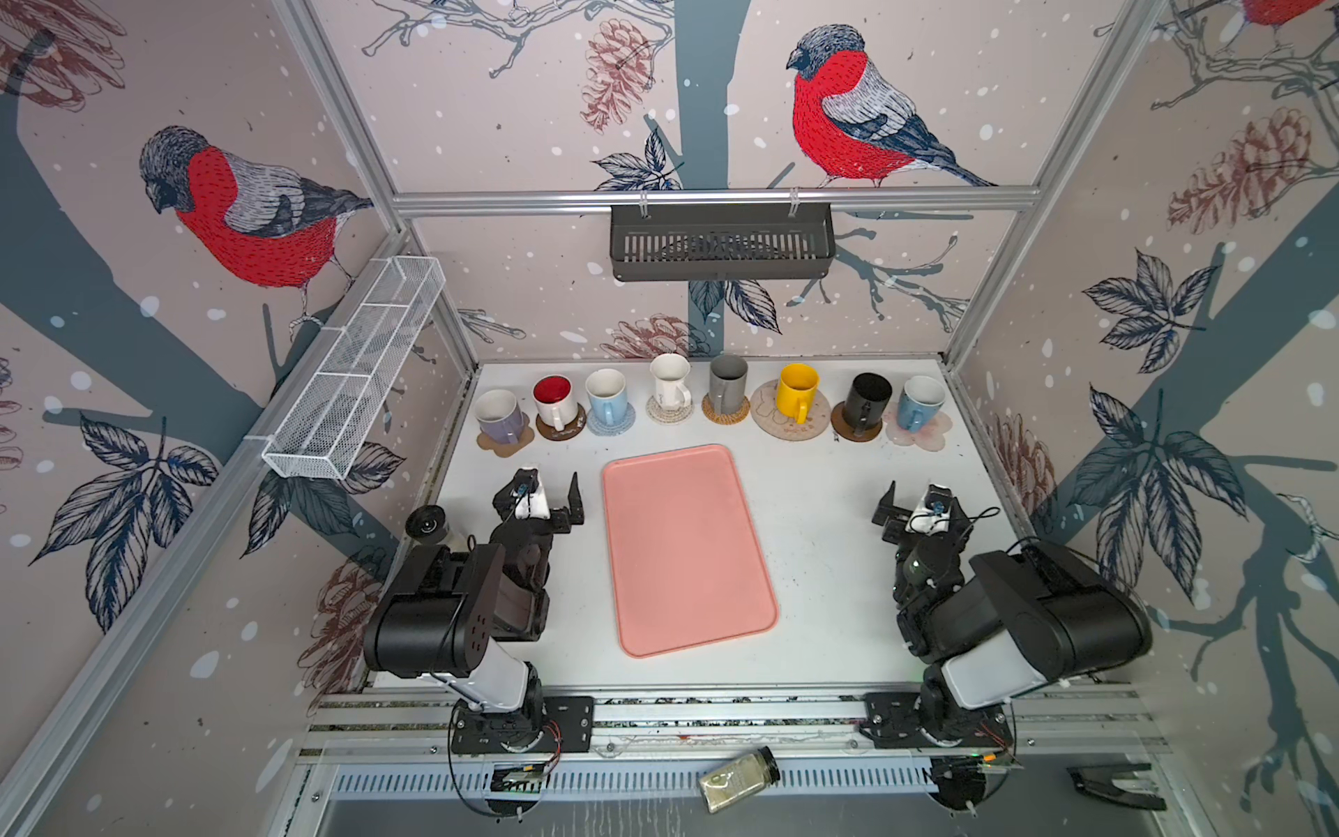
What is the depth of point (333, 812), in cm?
70.0
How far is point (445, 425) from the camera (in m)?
1.177
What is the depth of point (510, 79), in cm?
82.0
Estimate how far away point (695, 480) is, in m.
1.020
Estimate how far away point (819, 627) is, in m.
0.837
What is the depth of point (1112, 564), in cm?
79.8
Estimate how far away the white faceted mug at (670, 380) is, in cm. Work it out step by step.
True span ≈ 12.2 cm
Edge pixels: (670, 352), (670, 409)
Span in pixels = 409 - 352 = 57 px
Focal length ≈ 510 px
Depth = focal length × true span / span in pixels = 510 × 12.2 / 57 = 109.2 cm
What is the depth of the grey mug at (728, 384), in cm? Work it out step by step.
True span ≈ 13.0 cm
Edge pixels: (728, 353), (728, 414)
Span in pixels = 414 - 353 = 61 px
Depth = focal length × true span / span in pixels = 510 × 13.0 / 61 = 108.7 cm
